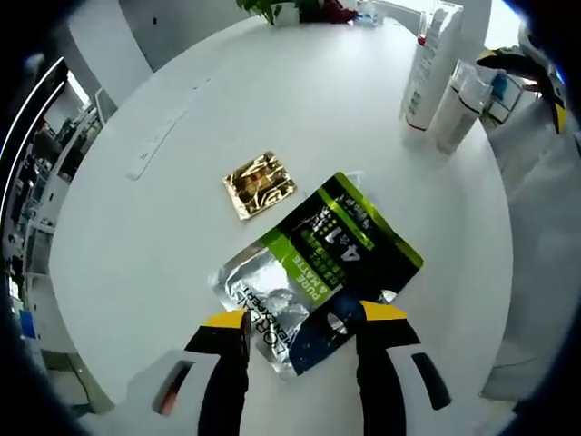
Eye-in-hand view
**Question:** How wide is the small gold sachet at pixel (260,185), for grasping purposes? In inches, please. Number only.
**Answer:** 2.5

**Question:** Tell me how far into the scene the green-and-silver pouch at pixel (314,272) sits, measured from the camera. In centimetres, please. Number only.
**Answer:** 15.5

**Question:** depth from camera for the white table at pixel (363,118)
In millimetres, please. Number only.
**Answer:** 220

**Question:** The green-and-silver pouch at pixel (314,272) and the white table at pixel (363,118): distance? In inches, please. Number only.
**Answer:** 8.0

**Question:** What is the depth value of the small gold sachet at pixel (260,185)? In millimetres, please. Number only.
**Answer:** 193

